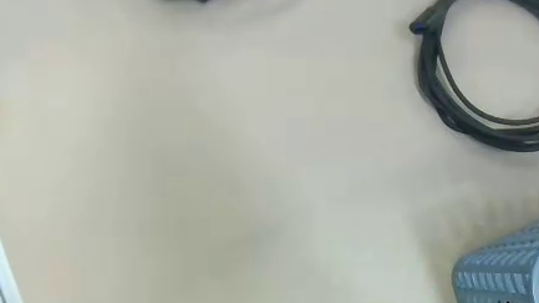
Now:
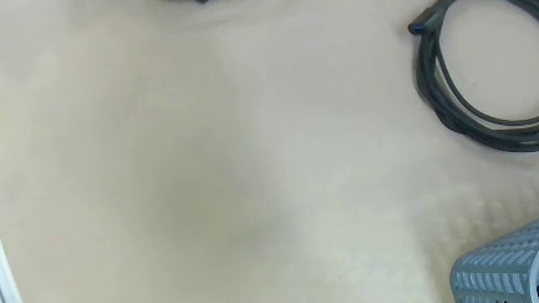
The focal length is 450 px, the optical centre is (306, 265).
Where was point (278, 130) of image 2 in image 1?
[279, 129]
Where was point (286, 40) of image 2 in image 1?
[288, 39]
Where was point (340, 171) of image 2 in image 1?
[341, 171]
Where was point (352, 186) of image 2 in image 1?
[354, 186]
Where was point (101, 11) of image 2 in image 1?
[101, 11]
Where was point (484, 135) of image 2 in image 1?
[486, 134]
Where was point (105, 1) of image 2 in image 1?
[105, 1]
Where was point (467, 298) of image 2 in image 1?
[469, 298]
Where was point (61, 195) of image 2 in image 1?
[62, 195]
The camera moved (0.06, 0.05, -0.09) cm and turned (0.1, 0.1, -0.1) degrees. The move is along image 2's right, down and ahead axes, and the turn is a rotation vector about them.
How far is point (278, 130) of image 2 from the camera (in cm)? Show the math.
In image 1: (279, 129)
Lens distortion: small
Without the rotation = (279, 129) rotated by (-0.1, -0.1, 0.1) degrees = (278, 130)
Disparity in x = 278 − 278 = 0 px, too small to triangulate
Depth by eye ≈ 31.3 cm
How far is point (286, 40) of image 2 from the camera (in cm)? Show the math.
In image 1: (288, 39)
Lens distortion: too large to triangulate
Depth by eye ≈ 31.1 cm
